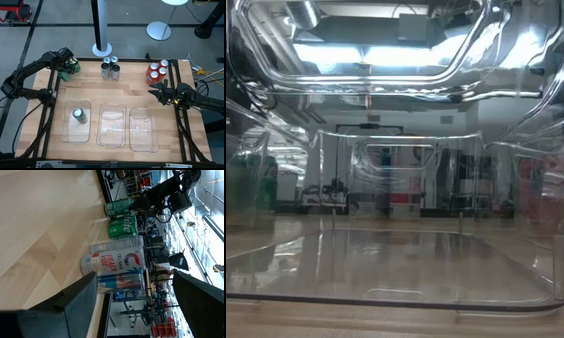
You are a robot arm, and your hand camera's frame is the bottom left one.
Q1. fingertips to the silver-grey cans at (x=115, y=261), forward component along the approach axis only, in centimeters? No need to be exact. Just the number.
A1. 22

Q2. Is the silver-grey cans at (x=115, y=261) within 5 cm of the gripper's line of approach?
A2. no

